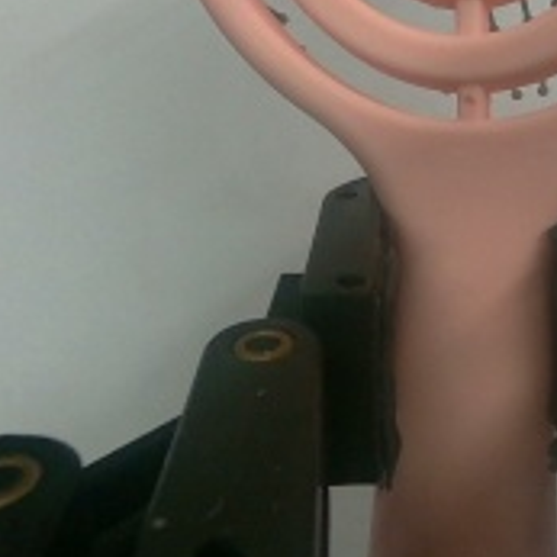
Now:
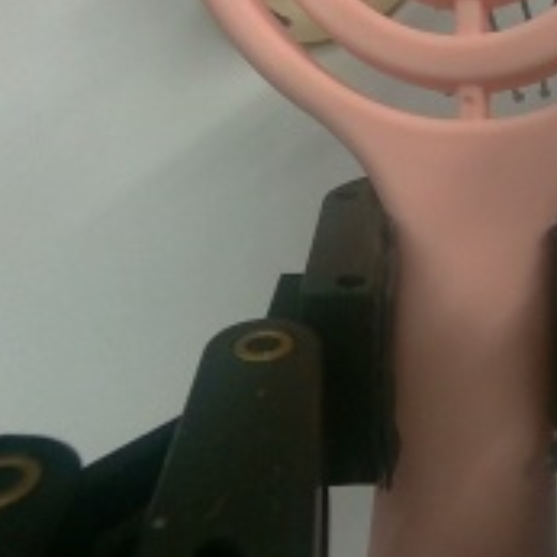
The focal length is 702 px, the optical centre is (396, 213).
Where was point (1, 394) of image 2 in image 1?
[86, 190]
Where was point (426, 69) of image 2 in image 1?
moved
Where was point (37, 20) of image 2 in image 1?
out of view
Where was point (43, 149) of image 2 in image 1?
out of view
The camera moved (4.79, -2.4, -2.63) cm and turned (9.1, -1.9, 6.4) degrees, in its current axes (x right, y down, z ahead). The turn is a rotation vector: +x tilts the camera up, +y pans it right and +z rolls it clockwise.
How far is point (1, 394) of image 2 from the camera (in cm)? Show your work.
Same point in image 1: (86, 190)
Lens distortion: small
With the camera's turn undone = (86, 190) rotated by (-9.1, 1.9, -6.4) degrees = (116, 335)
Disparity in x = 116 - 1 = 115 px
Pixels from centre = 116 - 396 = -280 px
Depth = (focal length * move right - pixels from centre * move ahead) / disparity = (702 * 4.79 - (-280) * (-2.63)) / 115 = (3362.58 - 736.4) / 115 = 2626.18 / 115 = 22.8 cm
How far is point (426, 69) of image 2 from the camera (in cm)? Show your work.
Same point in image 1: it moved, so can't triangulate
Depth ~ 8.6 cm
